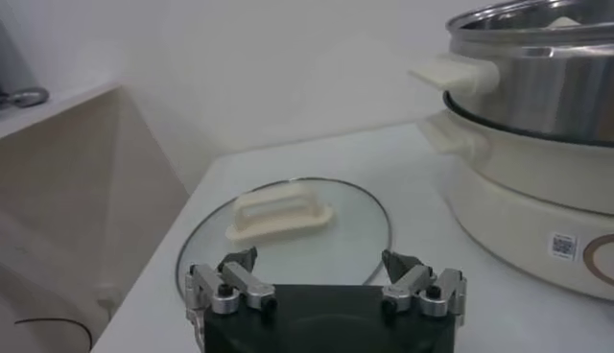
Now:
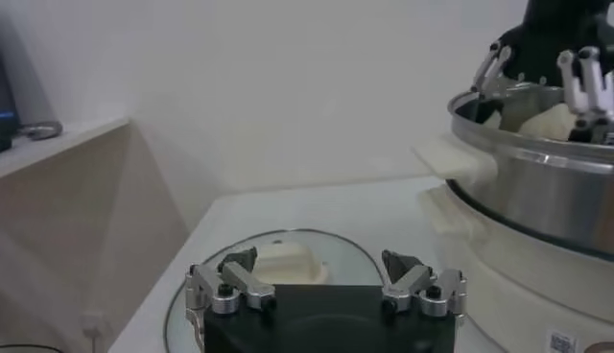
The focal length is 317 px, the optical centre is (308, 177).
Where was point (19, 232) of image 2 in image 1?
[20, 209]
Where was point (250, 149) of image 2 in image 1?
[244, 105]
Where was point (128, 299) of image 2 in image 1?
[137, 268]
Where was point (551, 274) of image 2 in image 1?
[554, 176]
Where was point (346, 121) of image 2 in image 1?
[340, 68]
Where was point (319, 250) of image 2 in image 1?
[322, 195]
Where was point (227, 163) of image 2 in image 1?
[222, 122]
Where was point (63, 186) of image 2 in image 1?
[58, 159]
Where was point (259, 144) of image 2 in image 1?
[253, 100]
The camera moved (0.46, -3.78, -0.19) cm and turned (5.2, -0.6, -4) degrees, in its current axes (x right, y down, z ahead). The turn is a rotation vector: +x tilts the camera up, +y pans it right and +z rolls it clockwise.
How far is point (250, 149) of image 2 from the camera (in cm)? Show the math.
Match in image 1: (244, 105)
Lens distortion: small
Corrected for the turn = (244, 105) rotated by (-5.2, 0.6, 4) degrees = (253, 131)
Parallax in y = 131 - 149 = -18 px
Pixels from centre = 131 - 177 = -46 px
Depth = (focal length * move down - pixels from centre * move ahead) / parallax = (317 * (-3.78) - (-46) * (-0.19)) / (-18) = (-1198.26 - 8.74) / (-18) = -1207 / (-18) = 67.1 cm
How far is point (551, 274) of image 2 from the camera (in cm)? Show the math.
Match in image 1: (554, 176)
Lens distortion: small
Corrected for the turn = (554, 176) rotated by (-5.2, 0.6, 4) degrees = (559, 223)
Parallax in y = 223 - 274 = -51 px
Pixels from centre = 223 - 177 = 46 px
Depth = (focal length * move down - pixels from centre * move ahead) / parallax = (317 * (-3.78) - 46 * (-0.19)) / (-51) = (-1198.26 - (-8.74)) / (-51) = -1189.52 / (-51) = 23.3 cm
